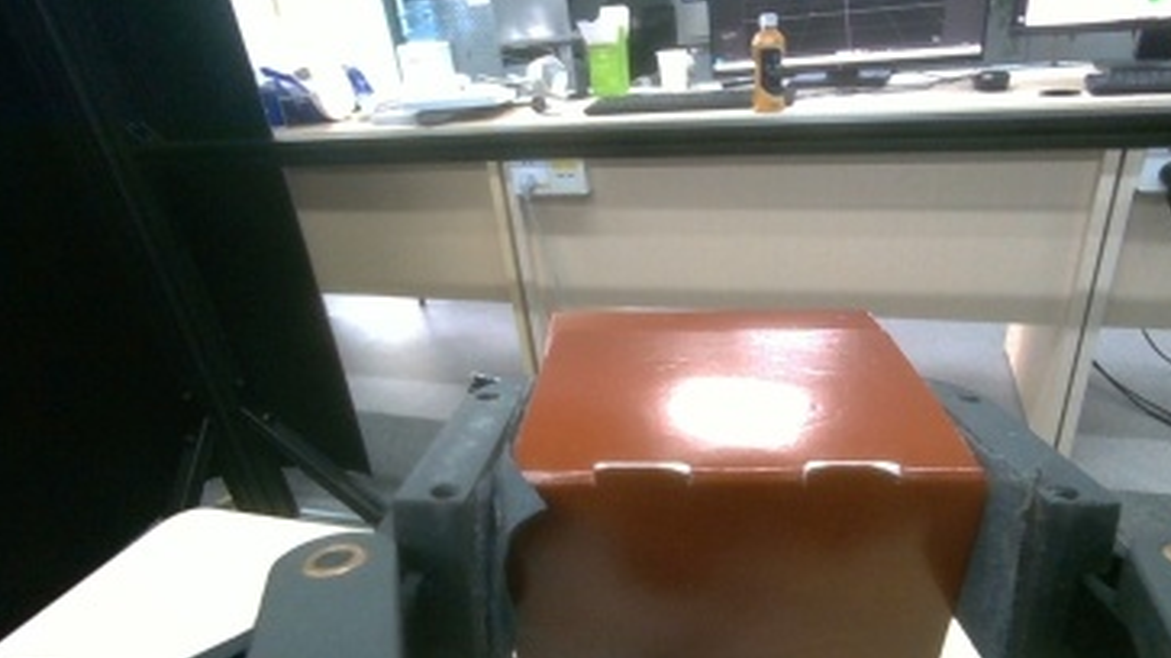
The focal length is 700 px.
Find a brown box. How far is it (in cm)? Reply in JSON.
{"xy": [746, 462], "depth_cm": 7.3}
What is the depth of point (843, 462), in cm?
7.4
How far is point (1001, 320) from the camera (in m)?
1.394
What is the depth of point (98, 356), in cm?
114.6
